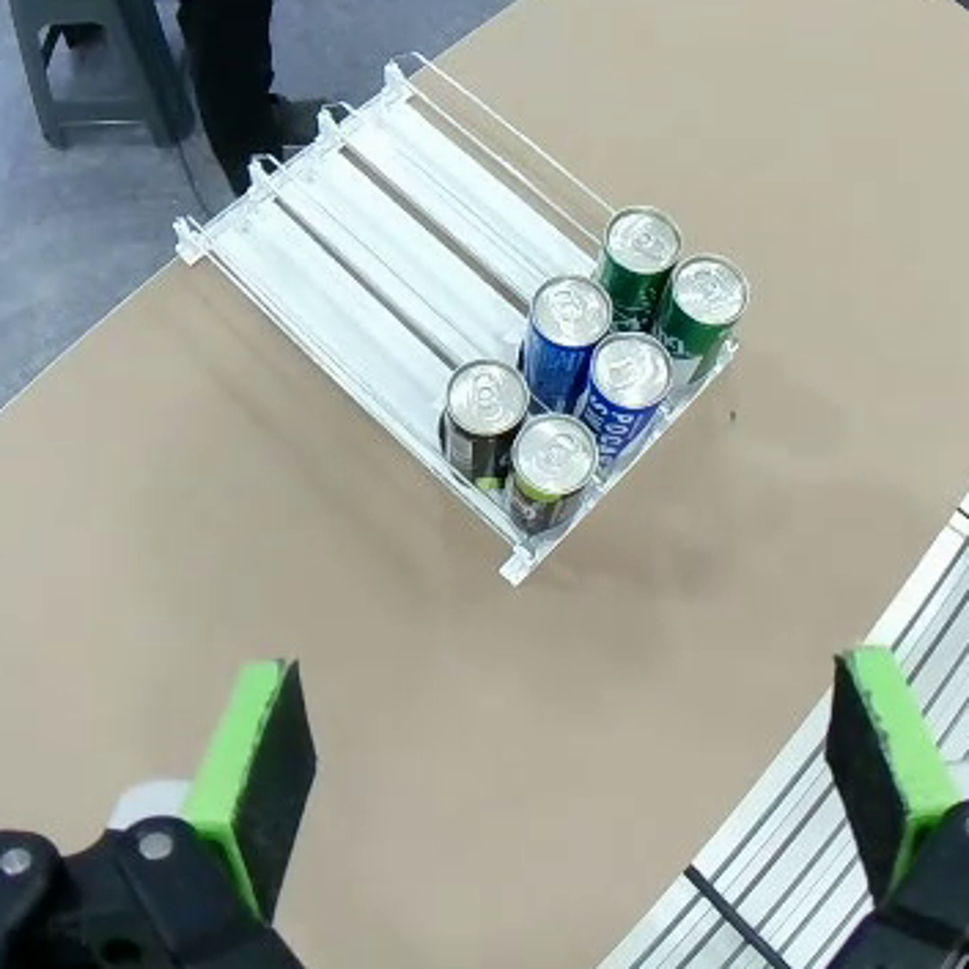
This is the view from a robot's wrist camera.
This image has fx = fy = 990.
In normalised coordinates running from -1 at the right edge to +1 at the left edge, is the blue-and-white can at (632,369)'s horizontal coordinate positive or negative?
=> negative
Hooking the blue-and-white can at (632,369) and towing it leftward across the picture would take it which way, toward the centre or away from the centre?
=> toward the centre
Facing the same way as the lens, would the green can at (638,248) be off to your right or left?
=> right
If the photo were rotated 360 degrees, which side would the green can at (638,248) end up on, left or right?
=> right
